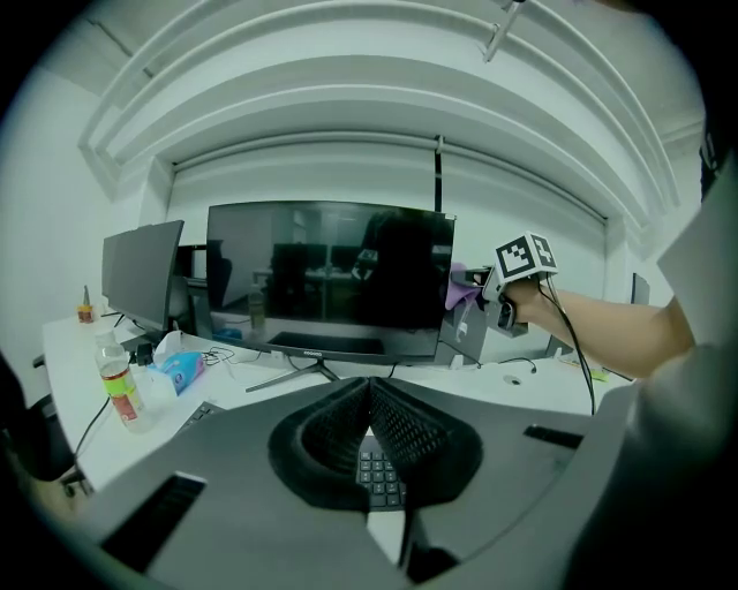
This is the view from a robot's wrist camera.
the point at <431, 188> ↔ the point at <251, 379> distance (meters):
1.070
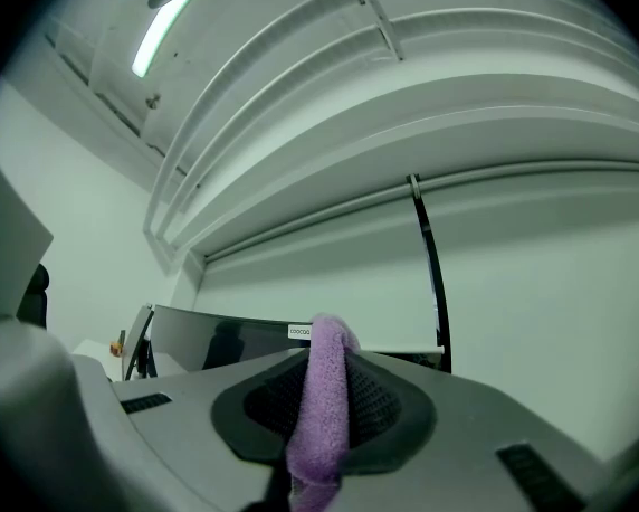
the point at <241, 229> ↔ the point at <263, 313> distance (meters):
0.595
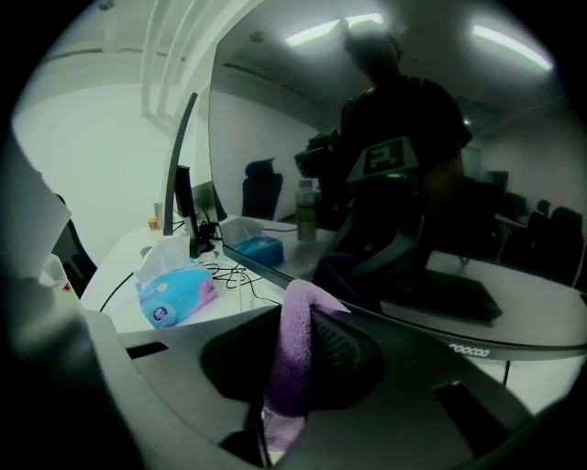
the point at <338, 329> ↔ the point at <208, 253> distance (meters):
0.490
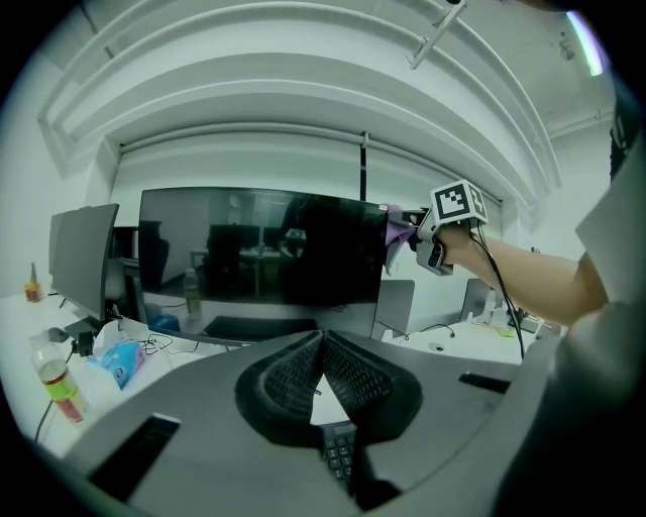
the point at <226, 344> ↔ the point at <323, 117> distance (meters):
1.052
